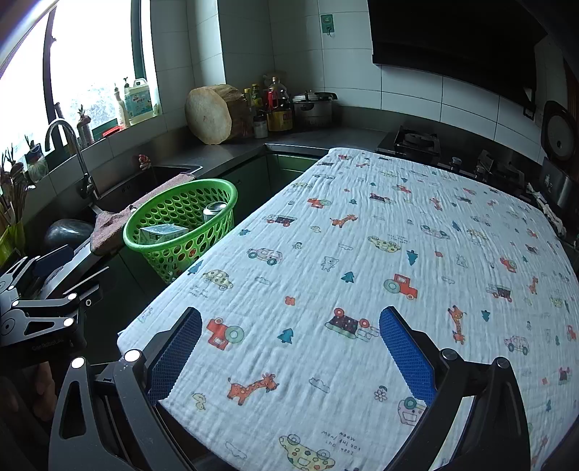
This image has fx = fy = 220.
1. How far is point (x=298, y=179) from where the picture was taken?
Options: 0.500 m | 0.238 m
0.500 m
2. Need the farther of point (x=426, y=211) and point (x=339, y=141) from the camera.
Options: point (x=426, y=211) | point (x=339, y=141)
point (x=339, y=141)
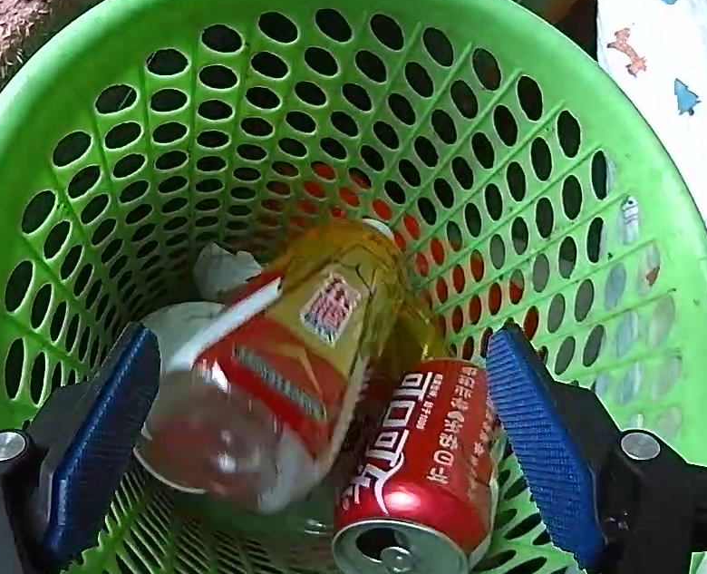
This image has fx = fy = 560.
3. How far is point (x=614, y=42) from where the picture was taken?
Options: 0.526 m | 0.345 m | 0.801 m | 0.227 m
0.345 m
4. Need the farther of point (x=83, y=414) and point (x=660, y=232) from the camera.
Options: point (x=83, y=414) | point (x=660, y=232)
point (x=660, y=232)
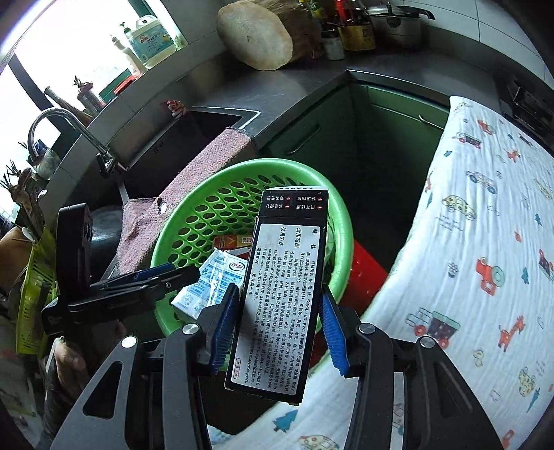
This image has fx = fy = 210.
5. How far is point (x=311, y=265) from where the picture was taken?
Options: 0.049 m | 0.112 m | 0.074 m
0.112 m
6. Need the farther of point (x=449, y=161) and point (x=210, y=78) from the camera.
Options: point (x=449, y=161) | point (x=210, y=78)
point (x=210, y=78)
